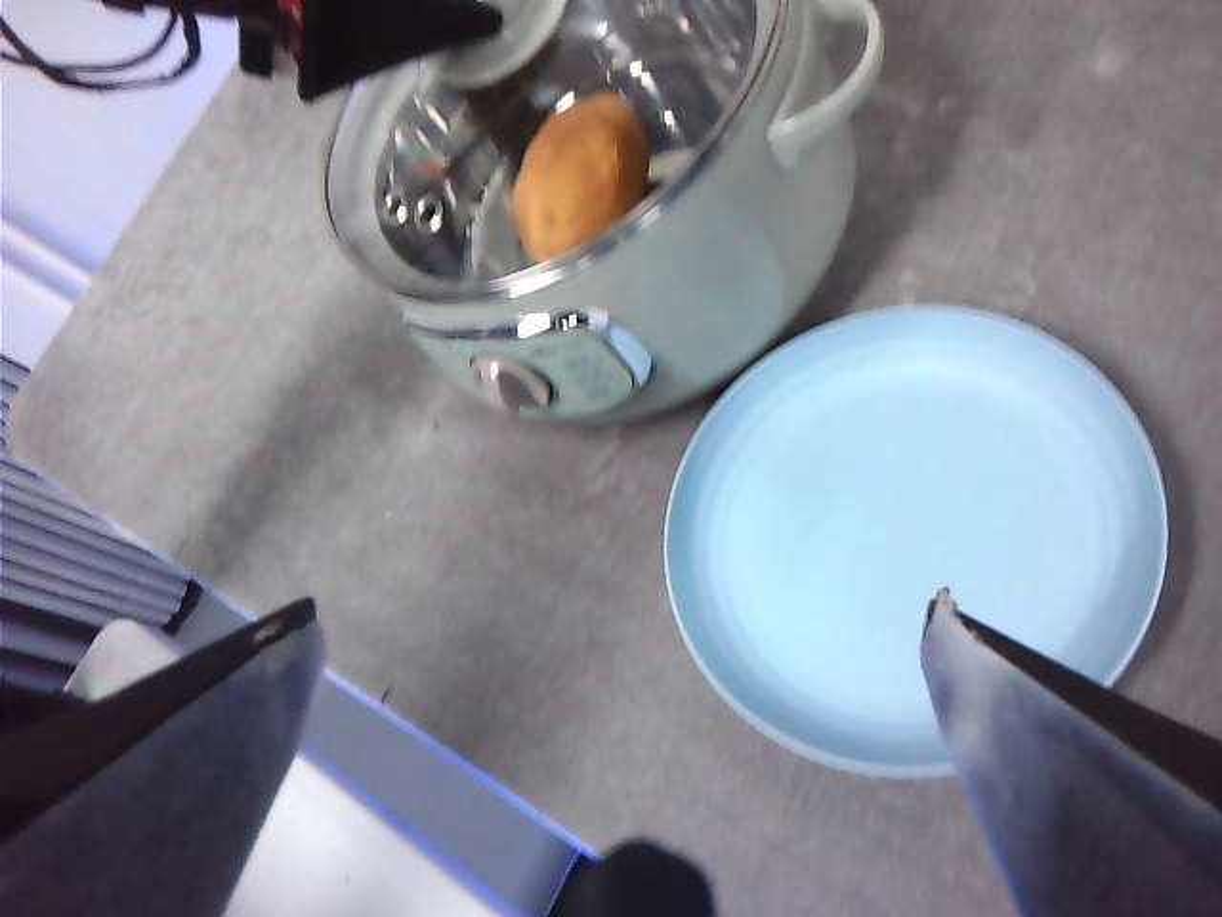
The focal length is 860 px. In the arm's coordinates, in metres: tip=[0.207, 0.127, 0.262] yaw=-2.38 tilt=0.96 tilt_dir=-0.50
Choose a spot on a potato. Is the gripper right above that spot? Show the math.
Potato: pixel (583, 178)
Going straight down, the gripper lands at: (879, 826)
Gap right in the picture ≈ -0.084 m
Gap up in the picture ≈ 0.276 m
Picture right, in the arm's axes = (cos(yaw), sin(yaw)) = (cos(-2.38), sin(-2.38)) = (-0.724, -0.690)
Picture up, in the arm's axes = (-sin(yaw), cos(yaw)) = (0.690, -0.724)
Move = gap right * picture right + gap up * picture up = -0.084 * (-0.724, -0.690) + 0.276 * (0.690, -0.724) = (0.251, -0.142) m
Target = tip + move = (0.207, 0.127) + (0.251, -0.142) = (0.458, -0.015) m
Length of the move = sqrt(0.251^2 + (-0.142)^2) = 0.288 m
Lined up (within 0.02 m)? 0.288 >= 0.02, so no
